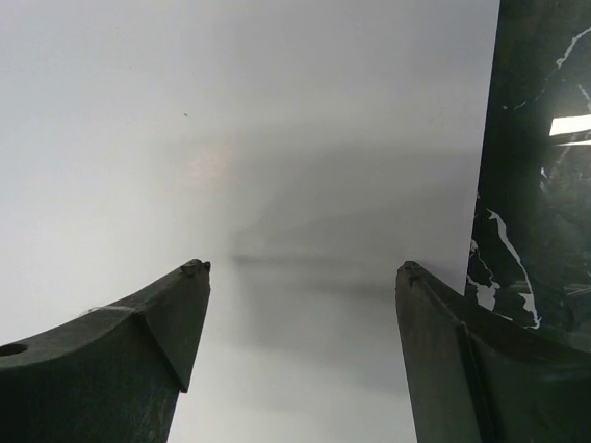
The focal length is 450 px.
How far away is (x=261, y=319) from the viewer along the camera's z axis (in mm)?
184

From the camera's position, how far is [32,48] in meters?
0.169

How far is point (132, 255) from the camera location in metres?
0.194

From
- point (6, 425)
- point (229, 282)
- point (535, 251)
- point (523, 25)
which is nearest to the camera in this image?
point (6, 425)

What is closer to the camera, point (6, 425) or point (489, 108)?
point (6, 425)

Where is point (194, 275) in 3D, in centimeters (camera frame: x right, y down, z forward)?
(-2.9, 1.5, 13.2)

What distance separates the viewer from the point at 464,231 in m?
0.138

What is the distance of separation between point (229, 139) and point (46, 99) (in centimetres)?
7.8

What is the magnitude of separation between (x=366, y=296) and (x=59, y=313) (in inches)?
6.11

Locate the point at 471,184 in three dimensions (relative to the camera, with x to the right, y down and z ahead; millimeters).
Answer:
(53, -11, 131)

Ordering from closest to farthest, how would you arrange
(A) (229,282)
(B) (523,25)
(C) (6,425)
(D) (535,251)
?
(C) (6,425), (B) (523,25), (D) (535,251), (A) (229,282)

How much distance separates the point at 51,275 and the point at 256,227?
0.372 feet

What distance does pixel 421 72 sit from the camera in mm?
124

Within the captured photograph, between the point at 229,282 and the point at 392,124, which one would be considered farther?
the point at 229,282

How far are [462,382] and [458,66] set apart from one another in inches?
3.27

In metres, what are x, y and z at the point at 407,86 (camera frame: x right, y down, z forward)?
(0.032, -0.038, 0.126)

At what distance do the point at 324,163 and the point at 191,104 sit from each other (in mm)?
50

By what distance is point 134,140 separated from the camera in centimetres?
17.0

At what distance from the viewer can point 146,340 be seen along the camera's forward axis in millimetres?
97

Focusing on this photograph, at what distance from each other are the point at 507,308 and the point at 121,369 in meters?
0.117

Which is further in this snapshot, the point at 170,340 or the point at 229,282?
the point at 229,282

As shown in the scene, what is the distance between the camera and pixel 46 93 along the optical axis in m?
0.175

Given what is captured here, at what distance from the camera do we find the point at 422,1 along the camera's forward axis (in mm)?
116
